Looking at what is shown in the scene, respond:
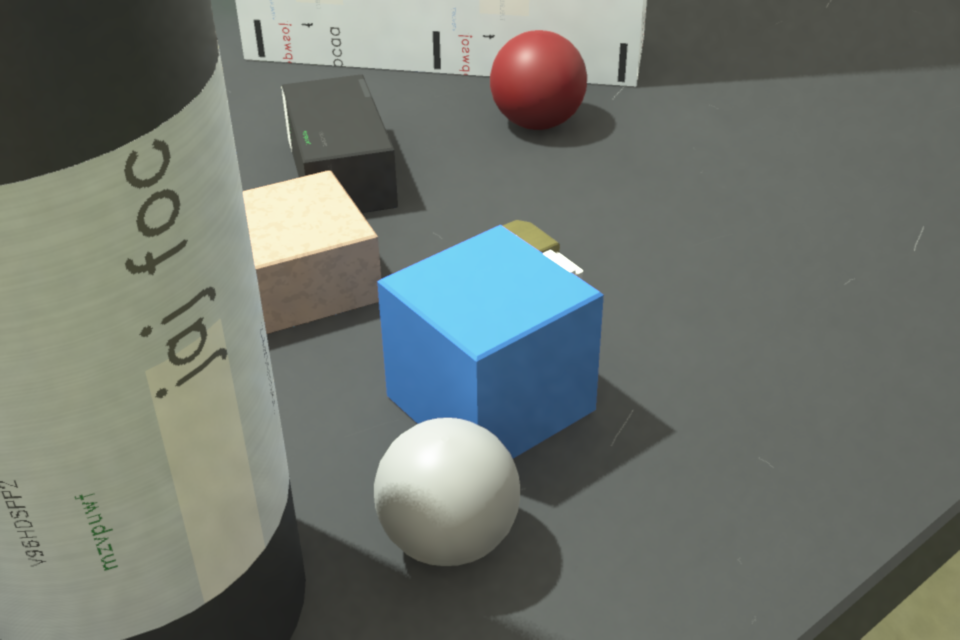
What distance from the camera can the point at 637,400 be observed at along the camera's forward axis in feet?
1.207

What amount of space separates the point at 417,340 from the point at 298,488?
0.057 meters

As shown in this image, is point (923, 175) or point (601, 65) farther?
point (601, 65)

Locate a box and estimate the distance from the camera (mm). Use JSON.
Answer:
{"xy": [342, 138], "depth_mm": 448}

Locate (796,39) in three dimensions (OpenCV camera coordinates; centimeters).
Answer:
(16.1, -14.3, 57.9)

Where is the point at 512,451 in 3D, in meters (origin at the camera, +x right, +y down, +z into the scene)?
(0.010, 0.040, 0.344)

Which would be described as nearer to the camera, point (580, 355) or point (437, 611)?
point (437, 611)

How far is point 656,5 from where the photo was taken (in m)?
0.615

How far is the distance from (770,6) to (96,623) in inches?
19.54

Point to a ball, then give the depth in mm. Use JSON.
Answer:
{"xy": [538, 79], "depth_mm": 478}

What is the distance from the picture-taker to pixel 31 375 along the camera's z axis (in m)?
0.202

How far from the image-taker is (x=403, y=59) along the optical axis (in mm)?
551

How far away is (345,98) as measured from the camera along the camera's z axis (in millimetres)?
475

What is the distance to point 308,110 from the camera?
1.531 ft

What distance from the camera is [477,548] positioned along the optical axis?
11.72 inches

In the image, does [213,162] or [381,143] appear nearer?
[213,162]

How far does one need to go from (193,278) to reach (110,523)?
55 millimetres

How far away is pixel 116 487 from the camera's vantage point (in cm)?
22.4

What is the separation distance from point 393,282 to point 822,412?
0.468ft
